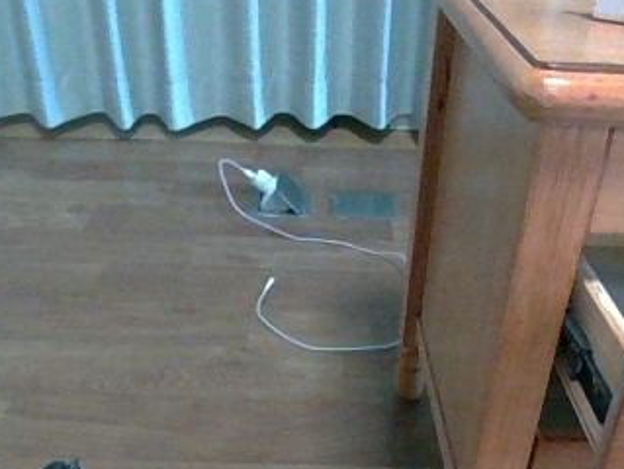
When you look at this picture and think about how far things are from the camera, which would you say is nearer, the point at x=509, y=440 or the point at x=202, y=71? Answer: point at x=509, y=440
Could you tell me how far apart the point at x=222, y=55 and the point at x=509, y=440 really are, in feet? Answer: 4.4
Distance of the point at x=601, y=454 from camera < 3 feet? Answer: yes
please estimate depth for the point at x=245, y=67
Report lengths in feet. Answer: 5.6
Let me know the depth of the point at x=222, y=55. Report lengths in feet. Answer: 5.6
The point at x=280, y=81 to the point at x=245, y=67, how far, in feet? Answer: 0.3
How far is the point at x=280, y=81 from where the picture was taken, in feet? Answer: 5.7
